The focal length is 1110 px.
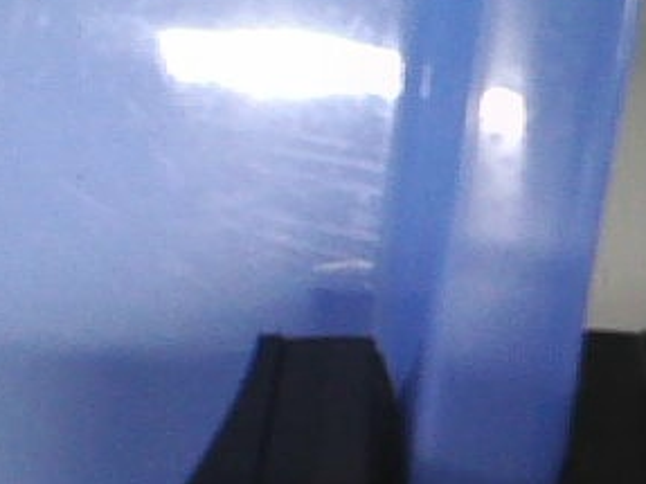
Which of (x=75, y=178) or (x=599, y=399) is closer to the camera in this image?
(x=599, y=399)

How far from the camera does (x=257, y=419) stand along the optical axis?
0.097 metres

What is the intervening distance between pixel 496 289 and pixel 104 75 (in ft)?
0.268

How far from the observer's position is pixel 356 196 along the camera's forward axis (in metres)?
0.155

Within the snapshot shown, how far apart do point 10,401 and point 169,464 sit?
0.93 inches

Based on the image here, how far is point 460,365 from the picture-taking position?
0.303ft

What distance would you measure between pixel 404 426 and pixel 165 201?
6.8cm

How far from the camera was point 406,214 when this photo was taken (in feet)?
0.495

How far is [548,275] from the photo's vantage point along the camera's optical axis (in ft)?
0.295

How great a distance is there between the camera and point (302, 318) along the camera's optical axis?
0.160 metres

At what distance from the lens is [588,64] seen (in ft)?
0.282

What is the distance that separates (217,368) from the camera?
16.2 centimetres

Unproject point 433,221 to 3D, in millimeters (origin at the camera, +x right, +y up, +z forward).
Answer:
(13, 2, 133)

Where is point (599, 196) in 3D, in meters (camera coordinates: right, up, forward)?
(0.022, 0.004, 0.089)

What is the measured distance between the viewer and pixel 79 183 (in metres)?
0.157

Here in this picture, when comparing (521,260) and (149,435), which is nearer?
(521,260)

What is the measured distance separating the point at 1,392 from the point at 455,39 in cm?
8.0

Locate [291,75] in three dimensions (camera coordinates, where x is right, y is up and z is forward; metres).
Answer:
(-0.004, 0.023, 0.153)

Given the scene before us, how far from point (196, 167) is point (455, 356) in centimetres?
7.2

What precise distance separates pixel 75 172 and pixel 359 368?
6.9 centimetres
